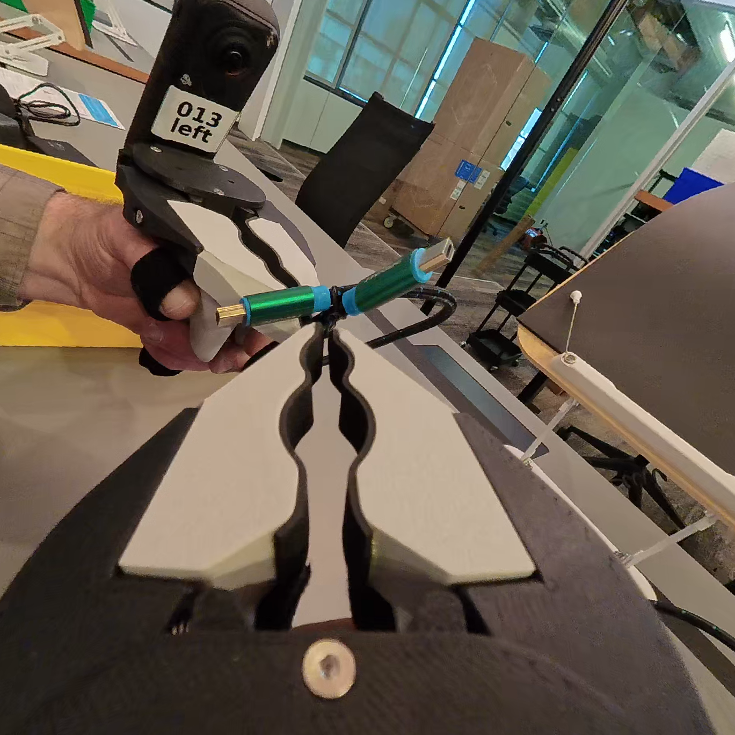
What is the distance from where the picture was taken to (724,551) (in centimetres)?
225.8

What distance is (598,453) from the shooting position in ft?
7.952

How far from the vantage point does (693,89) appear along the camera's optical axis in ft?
13.482

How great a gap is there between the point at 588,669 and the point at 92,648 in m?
0.062

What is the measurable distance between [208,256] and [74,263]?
5.13 inches

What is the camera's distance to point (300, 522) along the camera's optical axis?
0.232 feet

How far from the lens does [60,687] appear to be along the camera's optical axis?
0.047 metres

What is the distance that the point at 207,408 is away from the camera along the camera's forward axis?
92mm

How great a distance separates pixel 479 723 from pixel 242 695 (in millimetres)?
25

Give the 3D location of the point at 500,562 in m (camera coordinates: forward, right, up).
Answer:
(0.067, 0.019, -0.030)

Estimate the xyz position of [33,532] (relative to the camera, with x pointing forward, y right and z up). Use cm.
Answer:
(24.9, -21.2, -10.5)

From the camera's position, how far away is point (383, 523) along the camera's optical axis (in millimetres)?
71

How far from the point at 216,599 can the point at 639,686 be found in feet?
0.176

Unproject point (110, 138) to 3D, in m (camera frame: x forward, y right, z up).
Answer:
(0.898, -0.569, 0.496)

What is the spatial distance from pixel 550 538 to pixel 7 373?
41.3cm

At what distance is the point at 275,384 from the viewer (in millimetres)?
102

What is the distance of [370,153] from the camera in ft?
4.392

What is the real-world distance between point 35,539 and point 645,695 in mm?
316
